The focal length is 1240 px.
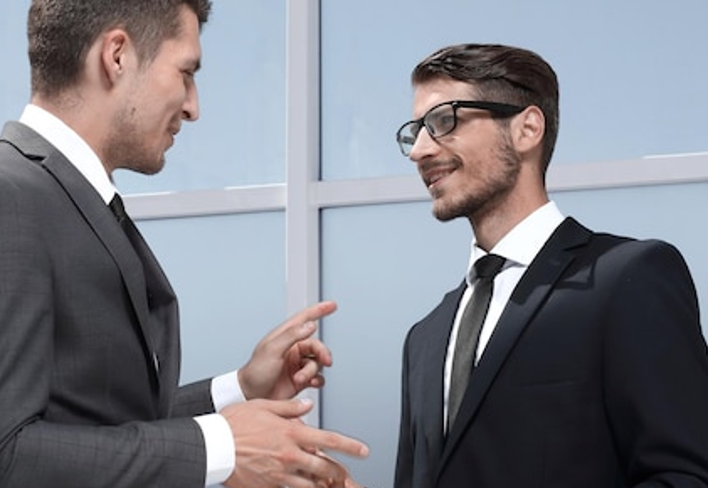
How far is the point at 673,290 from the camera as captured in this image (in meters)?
1.87

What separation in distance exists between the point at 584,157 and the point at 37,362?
240cm

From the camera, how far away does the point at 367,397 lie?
3.69m

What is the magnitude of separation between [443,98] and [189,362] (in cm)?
191

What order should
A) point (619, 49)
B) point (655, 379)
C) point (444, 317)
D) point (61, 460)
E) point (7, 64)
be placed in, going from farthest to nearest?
point (7, 64), point (619, 49), point (444, 317), point (655, 379), point (61, 460)

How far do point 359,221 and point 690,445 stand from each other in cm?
212

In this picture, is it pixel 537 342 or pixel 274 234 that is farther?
pixel 274 234

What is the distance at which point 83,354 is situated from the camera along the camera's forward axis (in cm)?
148

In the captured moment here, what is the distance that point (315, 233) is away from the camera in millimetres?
3780

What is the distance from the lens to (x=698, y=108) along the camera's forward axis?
347 centimetres

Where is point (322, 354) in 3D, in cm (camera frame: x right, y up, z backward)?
(-5, -18, -198)

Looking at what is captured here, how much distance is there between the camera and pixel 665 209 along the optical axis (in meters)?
3.42

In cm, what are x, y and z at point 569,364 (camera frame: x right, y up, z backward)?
(33, -18, -187)

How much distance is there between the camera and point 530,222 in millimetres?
2132

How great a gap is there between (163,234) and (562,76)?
136 cm

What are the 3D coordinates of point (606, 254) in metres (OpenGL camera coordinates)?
(0.40, -0.02, -1.96)

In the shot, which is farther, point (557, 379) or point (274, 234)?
point (274, 234)

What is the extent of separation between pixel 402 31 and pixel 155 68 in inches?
87.4

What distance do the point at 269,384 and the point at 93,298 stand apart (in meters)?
0.56

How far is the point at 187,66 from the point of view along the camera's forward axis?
1745 millimetres

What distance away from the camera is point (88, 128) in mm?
1652

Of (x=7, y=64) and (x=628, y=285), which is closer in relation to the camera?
(x=628, y=285)

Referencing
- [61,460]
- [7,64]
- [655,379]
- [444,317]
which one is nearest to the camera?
[61,460]
